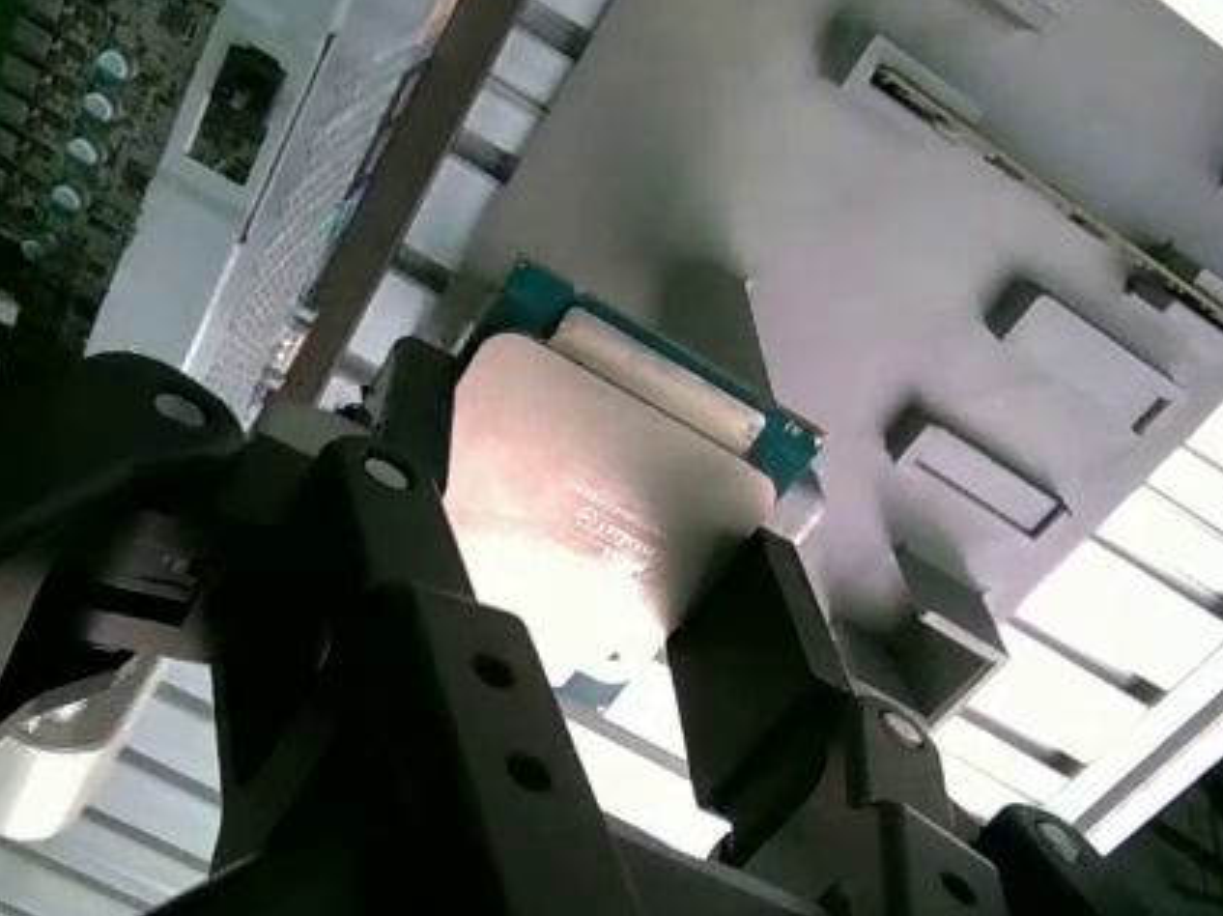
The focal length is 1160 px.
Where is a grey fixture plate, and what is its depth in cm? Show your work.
Location: (931, 297)
Edges: (616, 3), (1162, 457)
Size in pixels = √((1162 − 616)² + (457 − 3)²) = 710 px
Actual size ≈ 21.6 cm
Depth = focal length × actual size / size in pixels = 1160 × 21.6 / 710 = 35.3 cm
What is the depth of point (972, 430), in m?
0.358
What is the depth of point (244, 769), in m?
0.104
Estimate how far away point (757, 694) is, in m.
0.134
